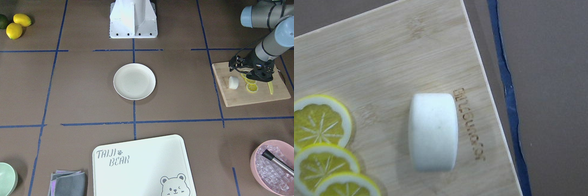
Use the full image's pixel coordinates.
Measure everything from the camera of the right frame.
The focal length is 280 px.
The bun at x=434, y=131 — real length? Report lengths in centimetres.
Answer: 6.0 cm
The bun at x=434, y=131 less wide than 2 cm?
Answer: no
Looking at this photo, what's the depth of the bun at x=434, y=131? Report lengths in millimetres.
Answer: 205 mm
